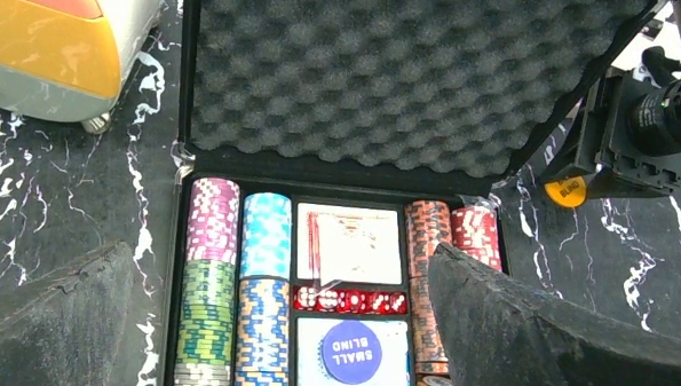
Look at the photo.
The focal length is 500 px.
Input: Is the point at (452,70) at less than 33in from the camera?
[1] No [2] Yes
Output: 2
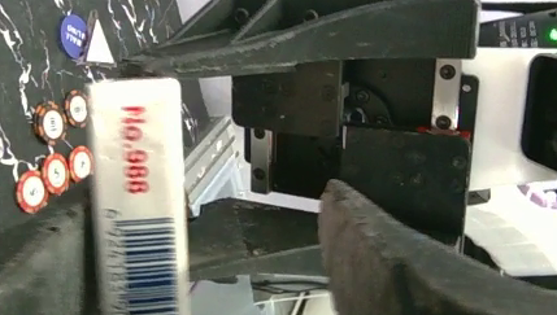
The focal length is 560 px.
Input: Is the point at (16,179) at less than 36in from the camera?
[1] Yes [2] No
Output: 1
